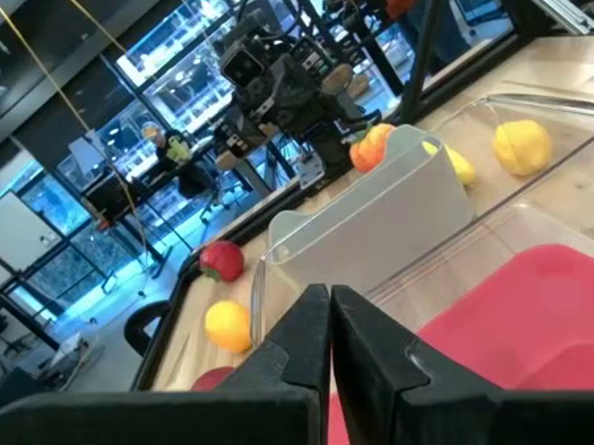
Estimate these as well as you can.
(1) Let me check the distance from the point at <107, 306> to the point at <215, 213>. I need it in meters. No need to be exact. Format: JSON
Solution: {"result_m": 1.5}
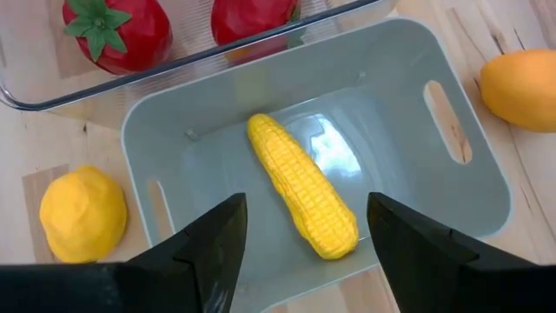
(2) Let me check the distance from the point at <394, 258> to the point at <364, 263>. I need it in meters. No need to be exact. Format: JSON
Solution: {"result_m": 0.1}
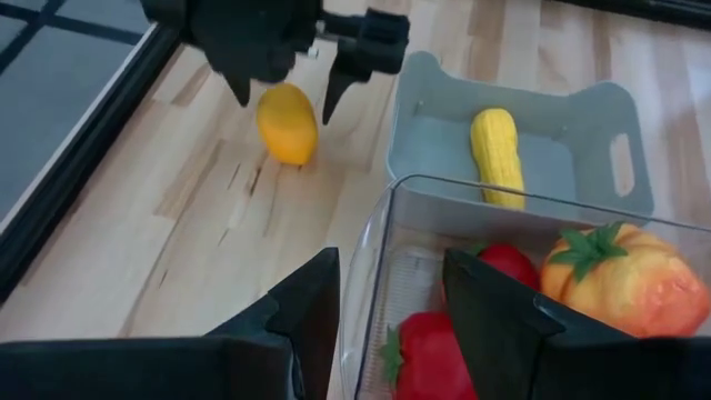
(3) Let me check the distance from the point at <50, 23> to the point at <690, 187>. I need it in meters. No need to be exact. Format: JSON
Solution: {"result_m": 2.3}
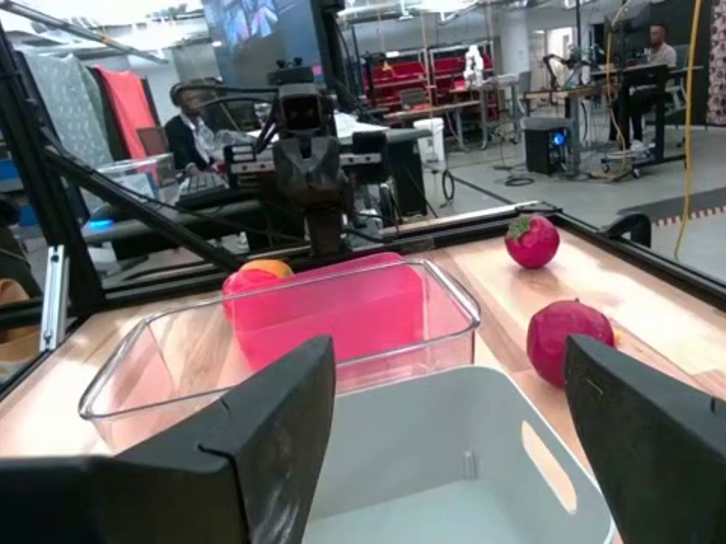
(4) Let me check the distance from the point at <371, 89> to the point at <449, 414>. I need it in meters. No need to be exact. Format: JSON
Solution: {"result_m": 4.9}
